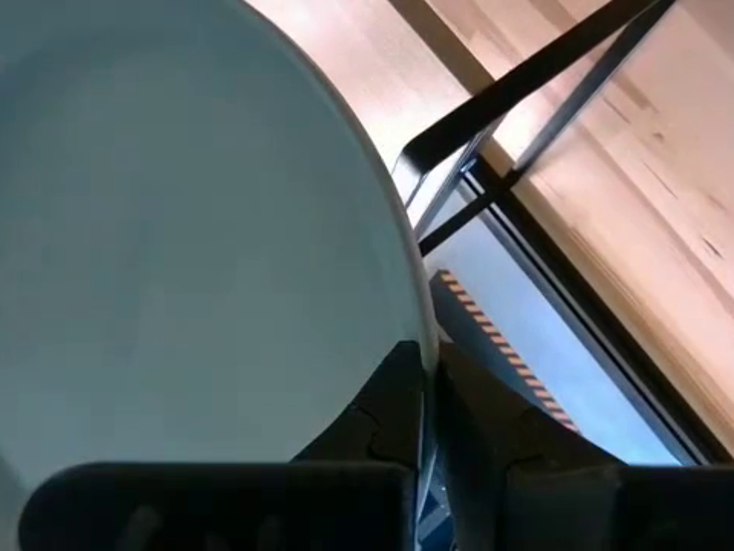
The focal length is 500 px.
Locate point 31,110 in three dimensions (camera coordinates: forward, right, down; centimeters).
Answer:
(14.3, -9.5, -4.7)

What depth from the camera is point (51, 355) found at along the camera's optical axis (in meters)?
0.163

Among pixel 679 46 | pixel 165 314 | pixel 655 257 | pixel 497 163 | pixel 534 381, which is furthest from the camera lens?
pixel 534 381

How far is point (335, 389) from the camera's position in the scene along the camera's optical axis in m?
0.125

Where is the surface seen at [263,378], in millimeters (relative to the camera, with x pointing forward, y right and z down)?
(136, -28, 28)

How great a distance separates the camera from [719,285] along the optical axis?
0.962 feet

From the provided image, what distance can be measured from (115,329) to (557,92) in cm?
28.9

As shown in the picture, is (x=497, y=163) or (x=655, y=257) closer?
(x=655, y=257)

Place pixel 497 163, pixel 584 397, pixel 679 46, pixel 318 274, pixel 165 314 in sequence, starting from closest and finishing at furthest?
pixel 318 274 → pixel 165 314 → pixel 679 46 → pixel 497 163 → pixel 584 397

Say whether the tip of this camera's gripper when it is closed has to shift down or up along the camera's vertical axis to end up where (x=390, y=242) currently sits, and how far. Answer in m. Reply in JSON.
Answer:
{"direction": "up", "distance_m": 0.027}

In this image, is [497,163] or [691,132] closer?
[691,132]

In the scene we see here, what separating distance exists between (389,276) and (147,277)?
0.256 feet

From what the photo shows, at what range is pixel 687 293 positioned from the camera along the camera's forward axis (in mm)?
315

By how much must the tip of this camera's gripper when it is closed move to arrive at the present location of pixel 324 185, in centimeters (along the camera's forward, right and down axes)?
(0.6, -2.4, -4.0)

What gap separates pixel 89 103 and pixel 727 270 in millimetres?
327

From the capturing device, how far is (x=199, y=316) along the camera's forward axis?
0.142 meters

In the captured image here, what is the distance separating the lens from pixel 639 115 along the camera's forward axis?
27.6cm

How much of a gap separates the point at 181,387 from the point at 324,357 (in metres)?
0.052

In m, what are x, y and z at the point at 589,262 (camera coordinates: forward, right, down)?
(0.375, 0.172, -0.010)

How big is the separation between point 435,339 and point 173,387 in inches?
3.56

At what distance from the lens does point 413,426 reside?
6.8 centimetres

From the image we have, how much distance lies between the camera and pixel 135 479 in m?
0.035

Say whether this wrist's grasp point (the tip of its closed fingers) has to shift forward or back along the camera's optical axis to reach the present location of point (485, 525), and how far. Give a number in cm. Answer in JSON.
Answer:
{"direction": "back", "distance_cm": 4.1}

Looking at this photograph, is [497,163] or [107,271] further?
[497,163]

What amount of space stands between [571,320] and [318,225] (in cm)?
33.9

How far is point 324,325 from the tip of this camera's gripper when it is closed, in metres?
0.030

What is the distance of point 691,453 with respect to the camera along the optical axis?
1.214 feet
